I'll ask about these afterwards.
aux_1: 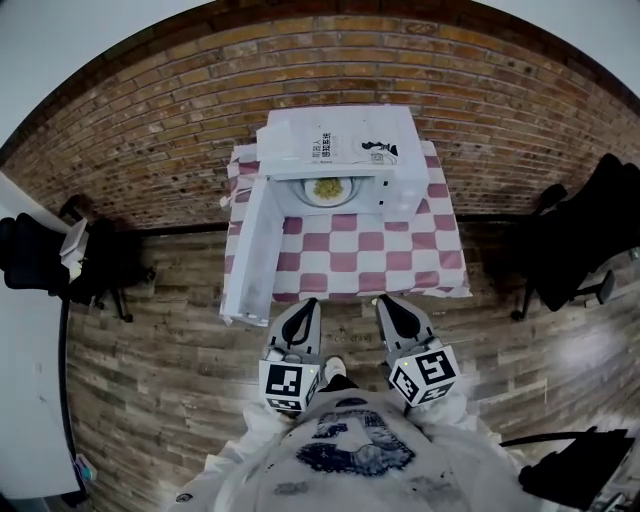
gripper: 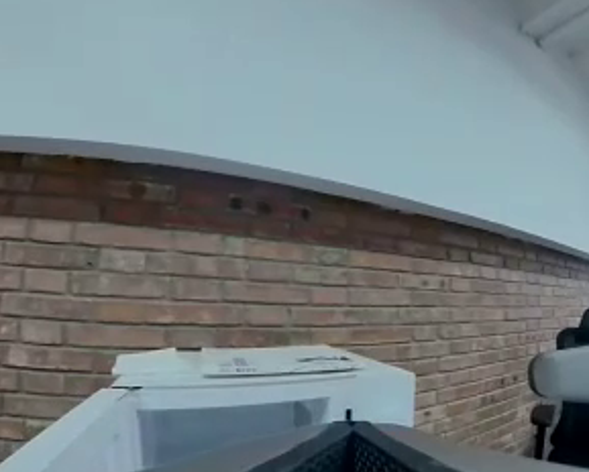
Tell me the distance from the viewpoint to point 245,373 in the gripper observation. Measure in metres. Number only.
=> 0.420
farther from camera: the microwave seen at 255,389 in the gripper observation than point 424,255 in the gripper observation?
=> no
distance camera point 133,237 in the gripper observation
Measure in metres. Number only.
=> 0.730
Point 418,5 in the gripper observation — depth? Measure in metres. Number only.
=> 1.048
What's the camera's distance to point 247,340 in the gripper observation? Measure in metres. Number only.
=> 0.764
